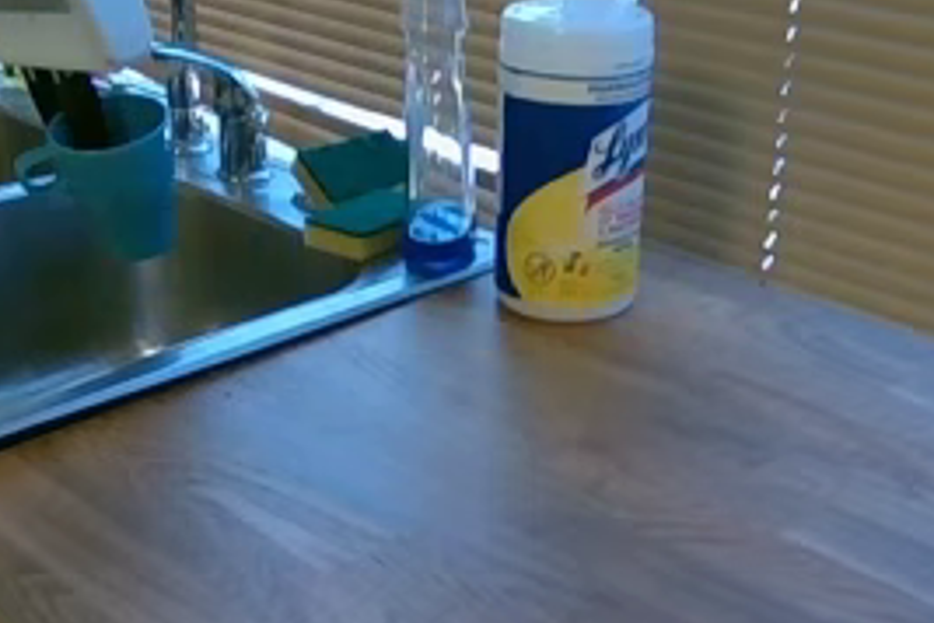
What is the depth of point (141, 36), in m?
0.884
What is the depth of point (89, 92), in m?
0.955
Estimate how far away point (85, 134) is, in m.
0.967
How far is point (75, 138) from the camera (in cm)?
97.0
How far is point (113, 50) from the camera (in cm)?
87.2
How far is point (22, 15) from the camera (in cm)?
91.3
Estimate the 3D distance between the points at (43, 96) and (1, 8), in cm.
6.4
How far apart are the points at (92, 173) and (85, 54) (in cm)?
11.0
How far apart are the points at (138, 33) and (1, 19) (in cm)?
11.9
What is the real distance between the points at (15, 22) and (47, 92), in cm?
5.2
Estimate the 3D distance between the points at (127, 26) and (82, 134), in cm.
11.4
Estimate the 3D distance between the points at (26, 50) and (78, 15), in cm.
8.1
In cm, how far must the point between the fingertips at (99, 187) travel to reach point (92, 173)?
2.1
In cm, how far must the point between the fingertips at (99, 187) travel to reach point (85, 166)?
2.5
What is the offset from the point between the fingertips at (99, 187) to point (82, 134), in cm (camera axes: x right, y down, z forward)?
-0.2, -2.7, -4.0
